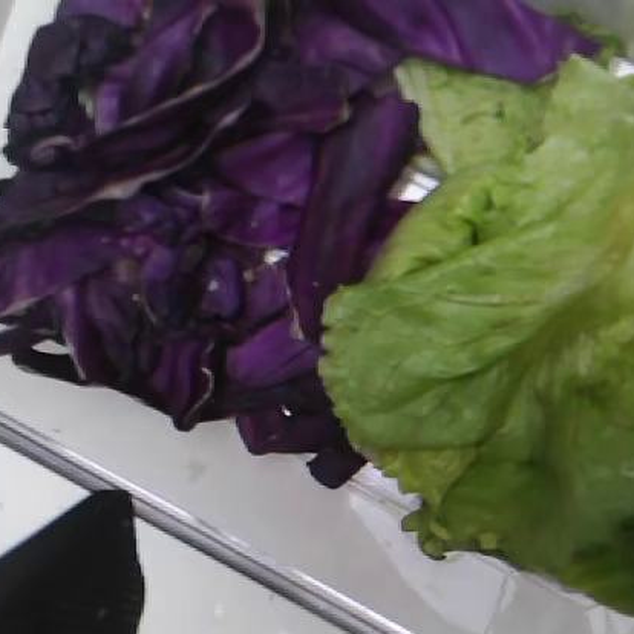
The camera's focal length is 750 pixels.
Side offset from my fingertips to the purple cabbage at pixel x=201, y=213? Don't use digits.
Answer:
left five centimetres
What would it take, sideways and vertically, for the arm to point at the lettuce at pixel x=598, y=336? Don't use digits.
Answer:
right four centimetres / up two centimetres
camera view, up or down, to get the fingers pointed at the purple cabbage at pixel x=201, y=213
Answer:
up
Along the gripper's forward direction, how far do the fingertips have left to the purple cabbage at pixel x=201, y=213? Don't use digits.
Answer:
seven centimetres
Going 3 centimetres along the direction the fingers point: short of the lettuce at pixel x=598, y=336 still? True or false?
Answer:
true
